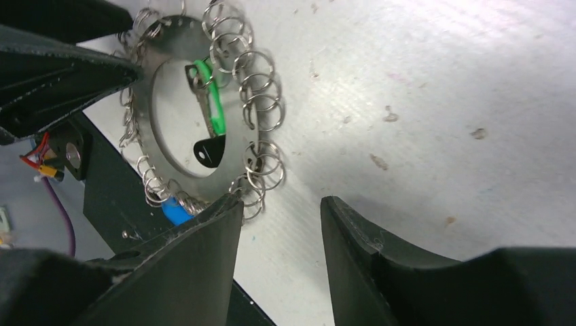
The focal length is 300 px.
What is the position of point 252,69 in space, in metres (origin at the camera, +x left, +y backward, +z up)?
(0.020, -0.178, 0.056)

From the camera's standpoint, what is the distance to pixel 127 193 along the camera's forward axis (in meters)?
0.301

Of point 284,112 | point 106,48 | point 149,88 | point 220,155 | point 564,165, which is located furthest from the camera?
point 106,48

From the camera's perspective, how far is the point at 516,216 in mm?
123

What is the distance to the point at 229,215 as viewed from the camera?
12.4 centimetres

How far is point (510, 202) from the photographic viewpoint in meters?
0.123

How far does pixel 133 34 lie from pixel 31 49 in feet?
0.304

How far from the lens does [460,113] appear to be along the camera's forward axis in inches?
4.91

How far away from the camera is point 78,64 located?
0.166 metres

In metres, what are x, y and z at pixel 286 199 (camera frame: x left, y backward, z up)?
(-0.001, -0.189, -0.023)

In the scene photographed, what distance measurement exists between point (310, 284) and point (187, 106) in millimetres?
154

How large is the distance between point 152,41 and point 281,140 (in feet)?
0.424

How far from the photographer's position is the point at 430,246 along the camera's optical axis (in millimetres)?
146

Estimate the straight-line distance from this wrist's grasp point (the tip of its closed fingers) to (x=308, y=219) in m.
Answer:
0.042

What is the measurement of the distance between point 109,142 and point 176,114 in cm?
12.1

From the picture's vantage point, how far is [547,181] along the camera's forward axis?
4.51 inches

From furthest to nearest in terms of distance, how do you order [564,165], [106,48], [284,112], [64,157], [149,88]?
[64,157] → [106,48] → [149,88] → [284,112] → [564,165]

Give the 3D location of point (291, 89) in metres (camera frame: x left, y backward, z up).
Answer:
(-0.003, -0.166, 0.041)

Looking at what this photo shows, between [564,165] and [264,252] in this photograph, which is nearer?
[564,165]

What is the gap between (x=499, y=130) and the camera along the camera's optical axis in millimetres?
119

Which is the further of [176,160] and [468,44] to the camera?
[176,160]

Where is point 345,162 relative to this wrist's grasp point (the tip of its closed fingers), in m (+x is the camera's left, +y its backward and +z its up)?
(-0.035, -0.011, 0.018)

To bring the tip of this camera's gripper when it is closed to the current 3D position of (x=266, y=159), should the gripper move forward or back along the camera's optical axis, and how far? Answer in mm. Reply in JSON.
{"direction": "forward", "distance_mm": 36}

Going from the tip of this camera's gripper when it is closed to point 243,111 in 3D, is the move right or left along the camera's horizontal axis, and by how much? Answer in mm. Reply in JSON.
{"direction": "left", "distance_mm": 23}

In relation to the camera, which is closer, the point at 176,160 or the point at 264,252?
the point at 264,252

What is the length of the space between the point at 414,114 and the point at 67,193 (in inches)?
17.12

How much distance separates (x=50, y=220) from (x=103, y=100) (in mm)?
291
